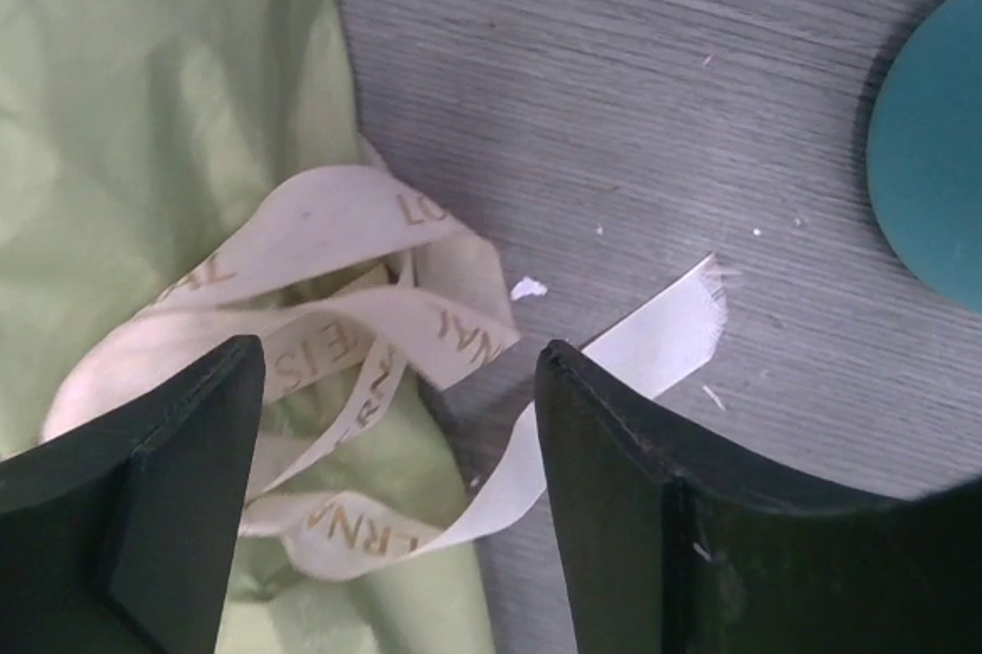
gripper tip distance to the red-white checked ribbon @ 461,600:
Not visible
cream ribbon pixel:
377,318
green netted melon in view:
No
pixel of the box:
No box visible
